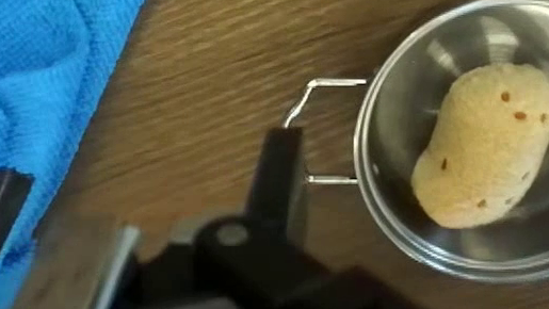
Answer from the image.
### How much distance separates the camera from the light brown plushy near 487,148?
That's 9.9 inches.

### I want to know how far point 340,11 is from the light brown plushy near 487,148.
About 2.7 inches.

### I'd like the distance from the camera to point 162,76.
Its depth is about 11.1 inches.

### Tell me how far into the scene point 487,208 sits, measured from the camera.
Estimated at 10.3 inches.

